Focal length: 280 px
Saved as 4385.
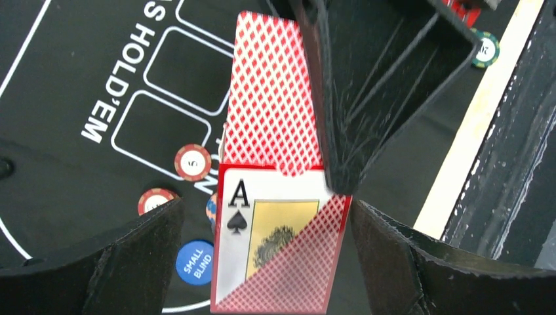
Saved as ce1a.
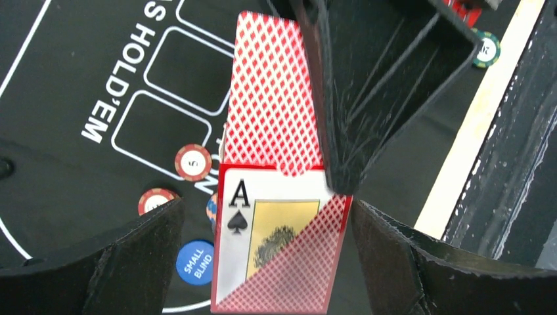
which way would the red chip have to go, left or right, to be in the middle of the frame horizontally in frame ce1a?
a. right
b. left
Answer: a. right
